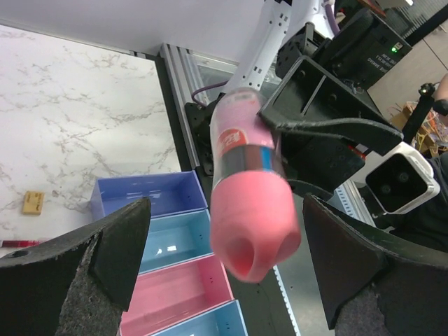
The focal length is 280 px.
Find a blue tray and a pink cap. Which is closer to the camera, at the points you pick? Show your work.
Blue tray: at (175, 192), depth ≈ 53.4 cm
Pink cap: at (255, 231), depth ≈ 11.0 cm
Comparison: 11.0 < 53.4
Closer: pink cap
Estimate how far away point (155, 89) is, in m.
0.650
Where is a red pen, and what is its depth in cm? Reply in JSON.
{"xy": [3, 243], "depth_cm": 35.7}
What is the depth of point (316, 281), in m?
0.621
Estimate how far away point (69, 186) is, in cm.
44.1
